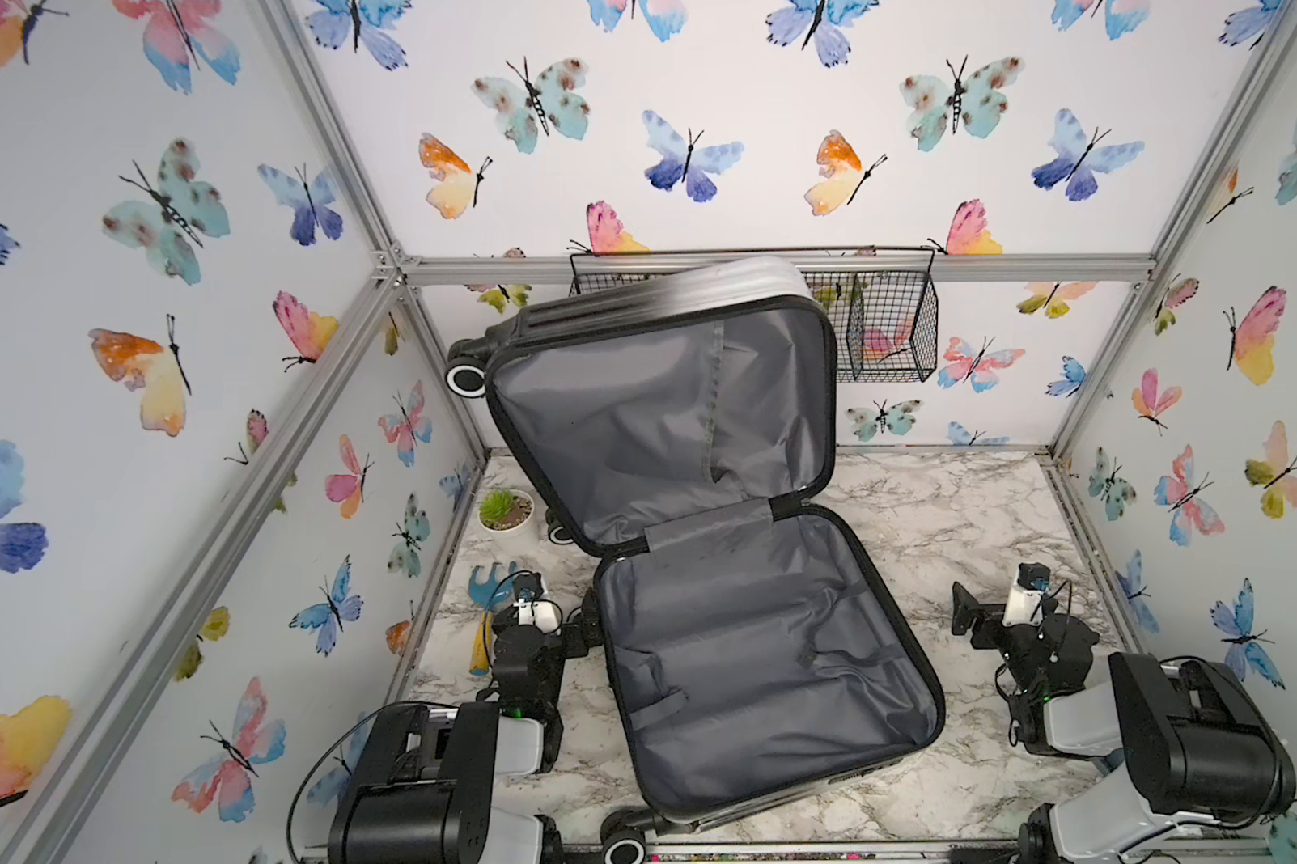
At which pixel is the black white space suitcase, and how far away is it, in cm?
(756, 640), 94.9 cm
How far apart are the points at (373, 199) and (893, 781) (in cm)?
110.2
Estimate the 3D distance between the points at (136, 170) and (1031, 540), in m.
1.274
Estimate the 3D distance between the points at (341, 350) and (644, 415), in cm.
41.7
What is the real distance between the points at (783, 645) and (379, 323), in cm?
76.7
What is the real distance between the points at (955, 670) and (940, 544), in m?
0.239
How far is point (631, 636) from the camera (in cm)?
95.0
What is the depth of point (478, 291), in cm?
100.2
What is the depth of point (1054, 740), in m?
0.676
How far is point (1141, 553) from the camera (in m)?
1.036
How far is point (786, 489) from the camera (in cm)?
100.8
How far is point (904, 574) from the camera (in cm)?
105.3
